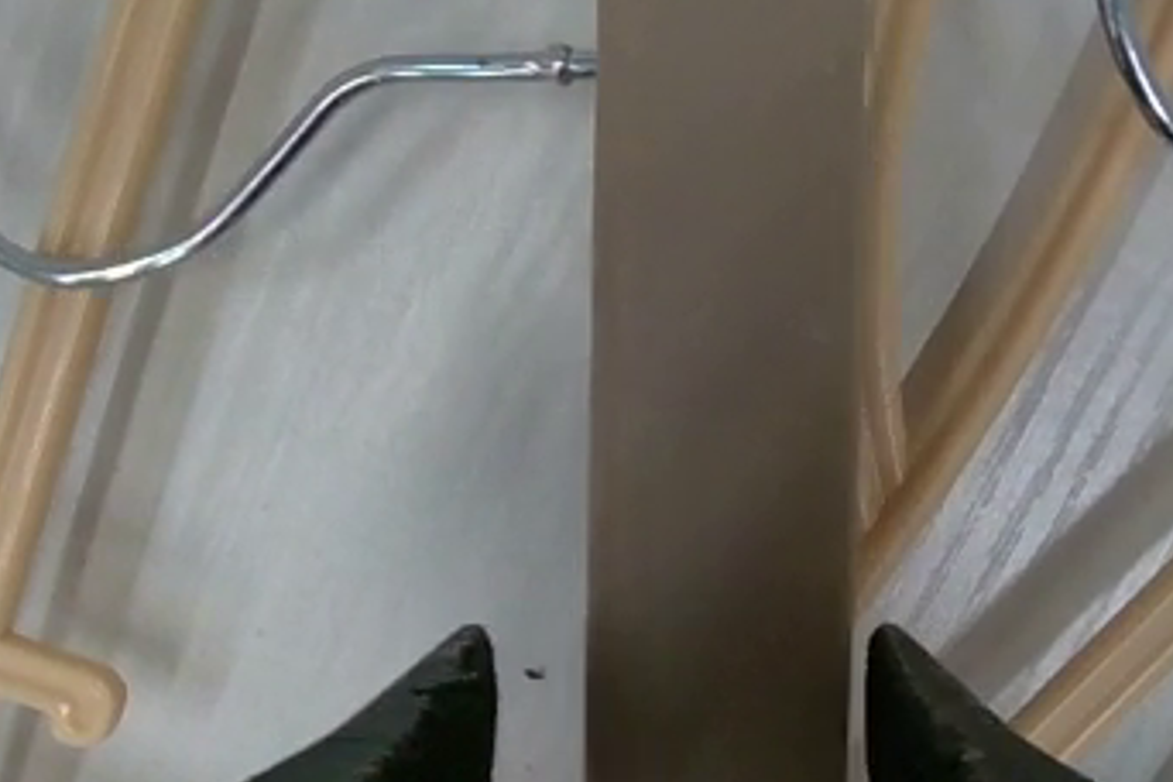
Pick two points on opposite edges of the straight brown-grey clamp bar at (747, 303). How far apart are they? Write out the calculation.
Real size ~ 2.6 cm
Endpoints: (596, 301), (860, 306)
Size in the image = sqrt((860 - 596)**2 + (306 - 301)**2) = 264 px
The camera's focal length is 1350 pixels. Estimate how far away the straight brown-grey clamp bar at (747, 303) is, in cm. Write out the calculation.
Depth = focal length * real size / size in the image = 1350 * 2.6 / 264 = 13.3 cm
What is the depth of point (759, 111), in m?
0.13
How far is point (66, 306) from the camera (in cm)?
15.9
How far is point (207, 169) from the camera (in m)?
0.16
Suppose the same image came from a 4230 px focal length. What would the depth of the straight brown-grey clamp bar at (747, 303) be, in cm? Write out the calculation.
Depth = focal length * real size / size in the image = 4230 * 2.6 / 264 = 41.7 cm
